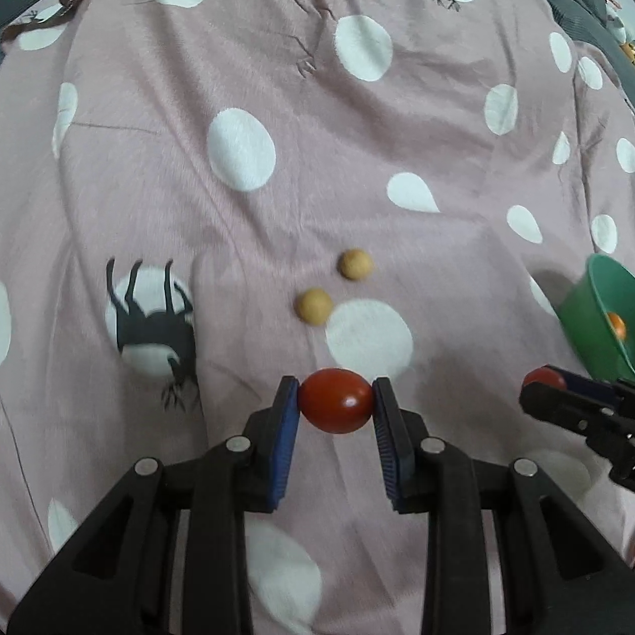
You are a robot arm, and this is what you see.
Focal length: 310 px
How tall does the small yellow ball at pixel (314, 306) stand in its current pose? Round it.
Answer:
It's 2 cm tall.
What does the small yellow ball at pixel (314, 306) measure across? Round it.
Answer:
It measures about 3 cm.
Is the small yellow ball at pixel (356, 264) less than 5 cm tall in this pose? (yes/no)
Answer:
Yes.
